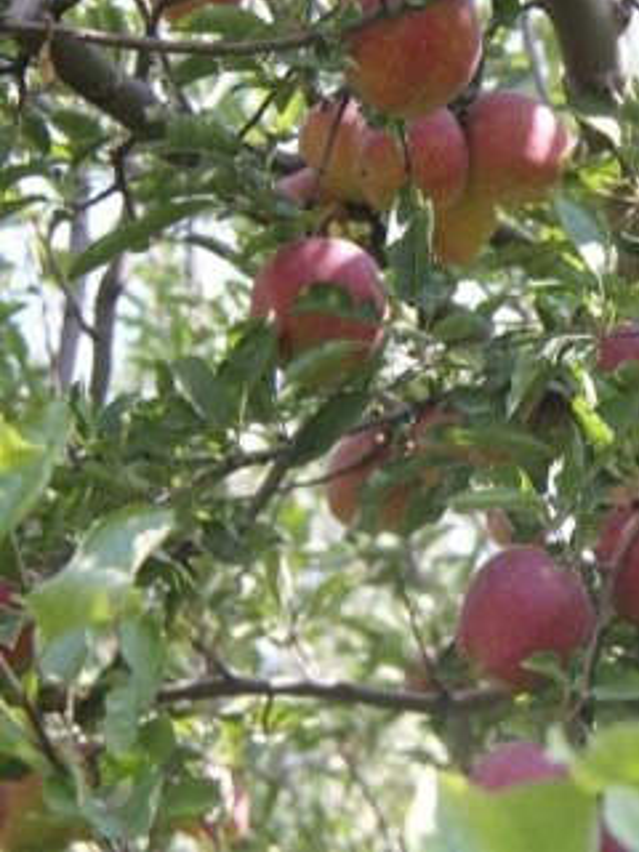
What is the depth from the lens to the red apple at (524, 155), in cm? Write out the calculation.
Edge pixels: (517, 91), (517, 205)
Real size across the view: about 6.6 cm
Apparent size = 205 - 91 = 114 px
Focal length: about 4800 px
Distance = focal length * real size / apparent size = 4800 * 6.6 / 114 = 277.9 cm
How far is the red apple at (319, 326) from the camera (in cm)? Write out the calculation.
Edge pixels: (252, 300), (386, 300)
Real size across the view: about 7.4 cm
Apparent size = 386 - 252 = 134 px
Distance = focal length * real size / apparent size = 4800 * 7.4 / 134 = 265.1 cm
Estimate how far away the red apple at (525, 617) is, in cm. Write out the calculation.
Edge pixels: (525, 545), (525, 688)
Real size across the view: about 7.4 cm
Apparent size = 688 - 545 = 143 px
Distance = focal length * real size / apparent size = 4800 * 7.4 / 143 = 248.4 cm
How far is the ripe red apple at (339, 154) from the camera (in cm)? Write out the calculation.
Edge pixels: (333, 102), (322, 197)
Real size across the view: about 5.5 cm
Apparent size = sqrt((333 - 322)^2 + (197 - 102)^2) = 96 px
Distance = focal length * real size / apparent size = 4800 * 5.5 / 96 = 275.0 cm
